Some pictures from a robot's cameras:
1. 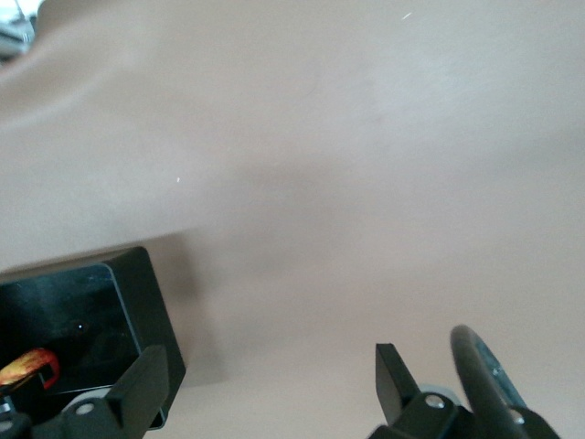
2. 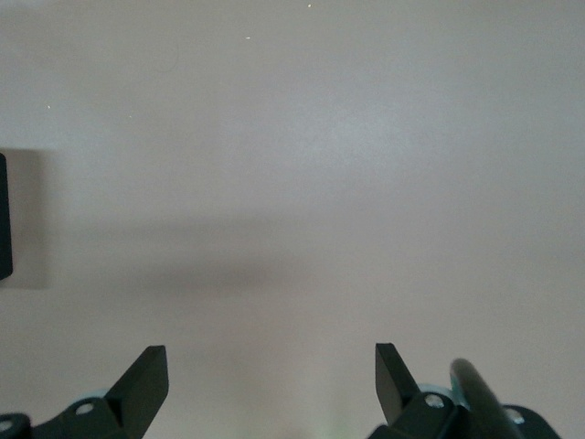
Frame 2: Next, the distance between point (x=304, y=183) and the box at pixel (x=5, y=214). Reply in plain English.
The distance from point (x=304, y=183) to the box at pixel (x=5, y=214) is 0.527 m.
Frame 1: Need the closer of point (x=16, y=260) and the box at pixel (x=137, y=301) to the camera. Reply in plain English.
Between point (x=16, y=260) and the box at pixel (x=137, y=301), the one that comes first in depth is the box at pixel (x=137, y=301).
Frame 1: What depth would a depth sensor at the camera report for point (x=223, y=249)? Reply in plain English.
The distance between the lens and point (x=223, y=249) is 0.515 m.
